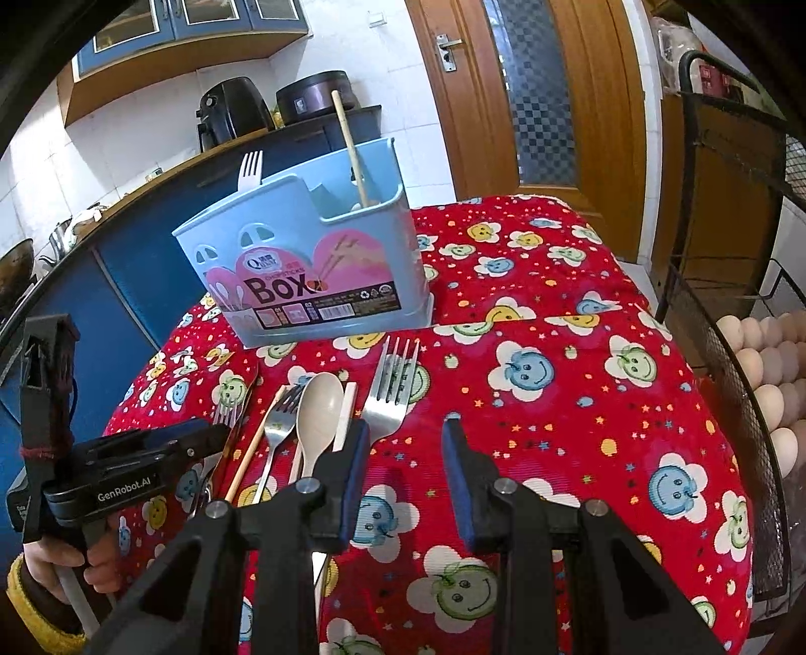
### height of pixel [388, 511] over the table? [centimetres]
0.0 centimetres

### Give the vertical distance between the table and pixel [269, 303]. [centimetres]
5.0 centimetres

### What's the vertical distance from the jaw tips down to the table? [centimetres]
3.1 centimetres

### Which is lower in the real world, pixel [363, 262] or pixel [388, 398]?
pixel [388, 398]

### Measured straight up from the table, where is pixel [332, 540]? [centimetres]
7.3 centimetres

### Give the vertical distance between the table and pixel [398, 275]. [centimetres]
4.6 centimetres

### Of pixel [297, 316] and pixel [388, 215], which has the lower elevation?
pixel [297, 316]

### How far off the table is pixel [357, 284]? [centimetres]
4.7 centimetres

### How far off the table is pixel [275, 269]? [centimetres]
7.9 centimetres

